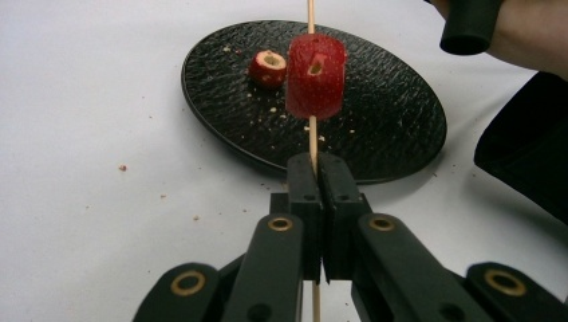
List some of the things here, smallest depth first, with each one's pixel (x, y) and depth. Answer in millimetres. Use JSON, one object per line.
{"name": "red apple piece", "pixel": [267, 69], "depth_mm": 220}
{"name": "black plate", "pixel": [390, 124], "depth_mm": 228}

